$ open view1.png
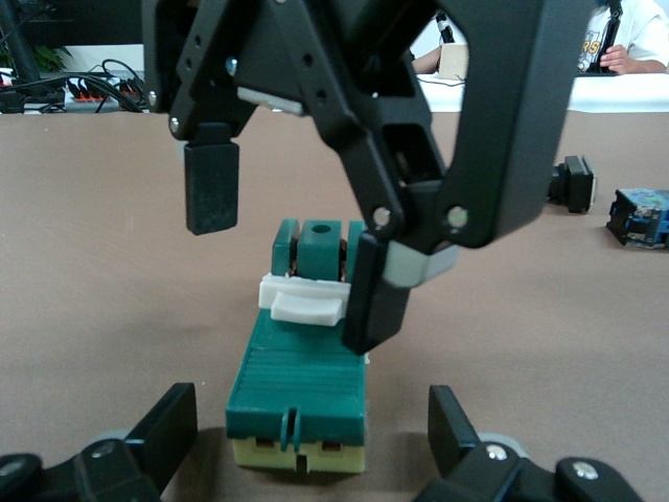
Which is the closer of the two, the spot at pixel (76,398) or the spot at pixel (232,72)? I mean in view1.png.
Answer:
the spot at pixel (232,72)
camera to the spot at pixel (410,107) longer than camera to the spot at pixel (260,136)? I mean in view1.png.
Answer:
no
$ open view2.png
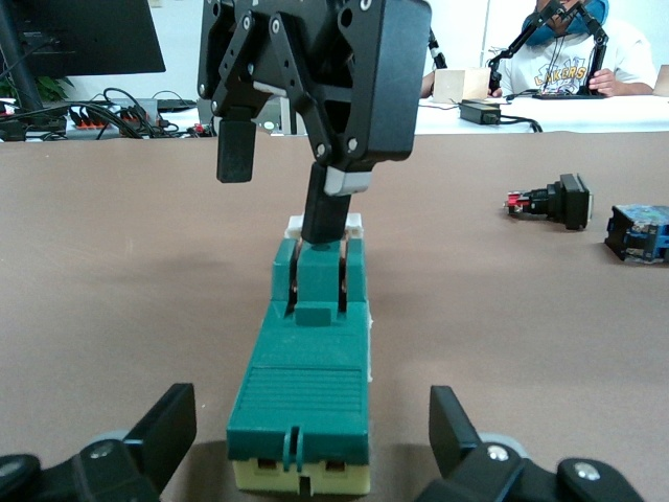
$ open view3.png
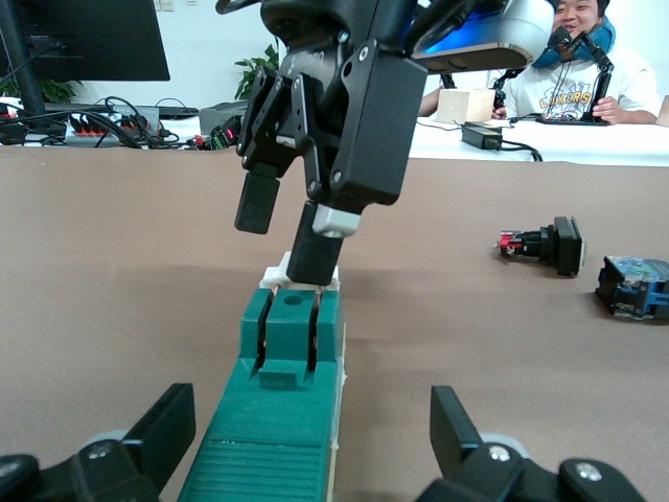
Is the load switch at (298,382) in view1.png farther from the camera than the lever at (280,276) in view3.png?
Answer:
no
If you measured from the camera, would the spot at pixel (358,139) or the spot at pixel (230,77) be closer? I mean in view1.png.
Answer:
the spot at pixel (358,139)
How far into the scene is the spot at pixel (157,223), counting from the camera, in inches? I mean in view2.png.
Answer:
13.7 in
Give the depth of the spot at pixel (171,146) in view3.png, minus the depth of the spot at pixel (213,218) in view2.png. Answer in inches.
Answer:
15.3 in
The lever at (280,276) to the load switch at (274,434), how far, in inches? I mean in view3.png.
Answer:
3.2 in
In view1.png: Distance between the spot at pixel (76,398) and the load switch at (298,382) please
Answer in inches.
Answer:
3.9 in
